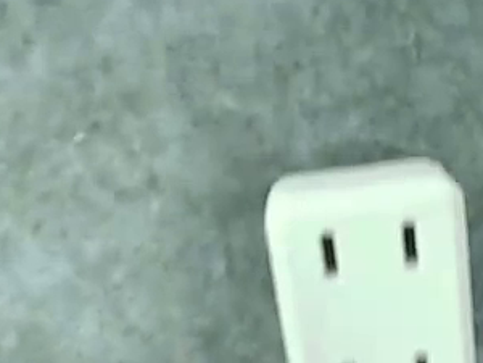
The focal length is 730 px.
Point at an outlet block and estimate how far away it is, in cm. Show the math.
Position in the image: (369, 318)
Edges: (281, 337), (470, 314)
Size in the image = sqrt((470 - 281)**2 + (337 - 314)**2) = 190 px
Physical size ~ 2.7 cm
Depth = focal length * physical size / size in the image = 730 * 2.7 / 190 = 10.4 cm
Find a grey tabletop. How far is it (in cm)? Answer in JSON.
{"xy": [33, 92], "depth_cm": 10.6}
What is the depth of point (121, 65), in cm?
10.6
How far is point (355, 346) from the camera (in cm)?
10.4
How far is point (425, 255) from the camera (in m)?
0.100
